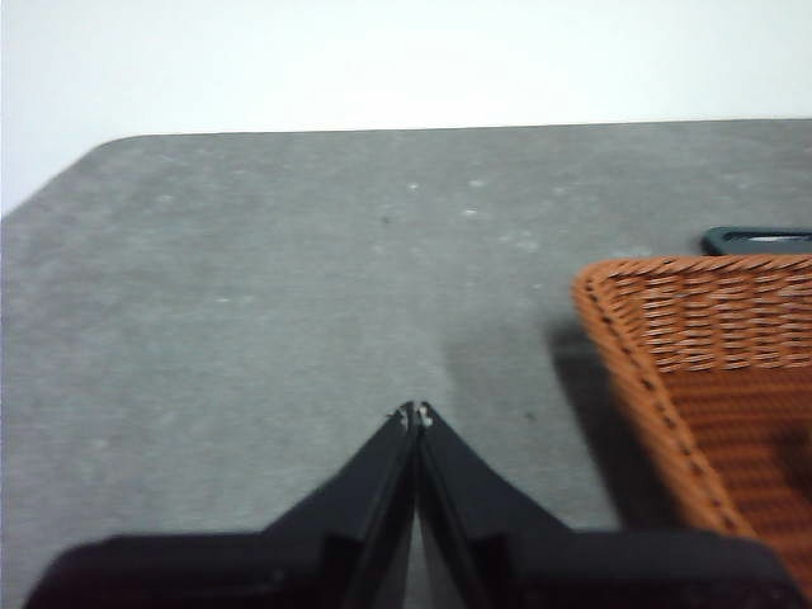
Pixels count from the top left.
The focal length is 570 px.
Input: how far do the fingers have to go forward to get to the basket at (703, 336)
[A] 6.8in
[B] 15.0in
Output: A
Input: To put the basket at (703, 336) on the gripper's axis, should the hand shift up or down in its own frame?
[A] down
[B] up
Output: A
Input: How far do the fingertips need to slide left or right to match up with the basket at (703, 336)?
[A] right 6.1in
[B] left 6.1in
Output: A
